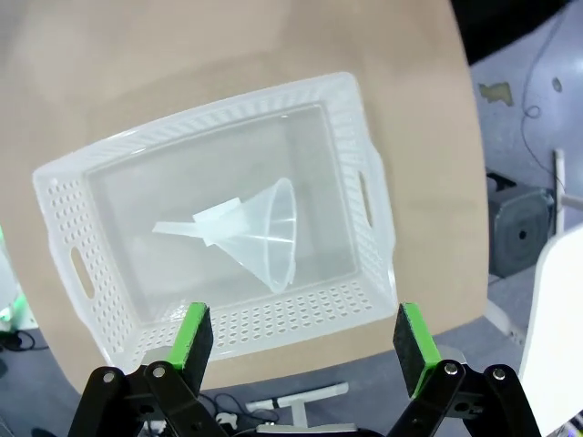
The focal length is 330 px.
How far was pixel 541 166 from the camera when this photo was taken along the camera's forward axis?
4.471ft

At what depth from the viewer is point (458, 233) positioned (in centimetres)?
36.3

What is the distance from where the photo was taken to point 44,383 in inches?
52.23

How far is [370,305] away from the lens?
0.990ft

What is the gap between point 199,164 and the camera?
0.313m

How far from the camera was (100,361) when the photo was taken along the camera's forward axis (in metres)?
0.351

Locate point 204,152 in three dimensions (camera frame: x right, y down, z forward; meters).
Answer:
(-0.087, -0.067, 0.310)

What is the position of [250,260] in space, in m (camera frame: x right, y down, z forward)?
(-0.046, 0.041, 0.341)

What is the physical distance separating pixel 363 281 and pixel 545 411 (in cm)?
65.2

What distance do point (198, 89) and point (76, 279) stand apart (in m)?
0.216

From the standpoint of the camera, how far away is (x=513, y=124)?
1297 mm

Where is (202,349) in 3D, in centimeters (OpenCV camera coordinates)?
(-3.5, 4.9, 11.7)

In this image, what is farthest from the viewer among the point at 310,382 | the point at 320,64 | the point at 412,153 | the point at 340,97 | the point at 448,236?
the point at 310,382

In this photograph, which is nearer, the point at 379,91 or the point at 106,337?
the point at 106,337

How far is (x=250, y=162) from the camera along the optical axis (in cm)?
31.8

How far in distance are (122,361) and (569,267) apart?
65.7cm

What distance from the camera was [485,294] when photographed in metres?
0.391

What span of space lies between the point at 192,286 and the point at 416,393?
0.287 m

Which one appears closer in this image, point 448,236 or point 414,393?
point 414,393

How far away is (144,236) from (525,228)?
1.078m

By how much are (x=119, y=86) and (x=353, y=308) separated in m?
0.322

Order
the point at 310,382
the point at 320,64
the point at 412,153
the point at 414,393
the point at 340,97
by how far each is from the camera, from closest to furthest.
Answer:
the point at 414,393
the point at 340,97
the point at 320,64
the point at 412,153
the point at 310,382

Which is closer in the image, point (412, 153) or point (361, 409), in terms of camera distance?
point (412, 153)
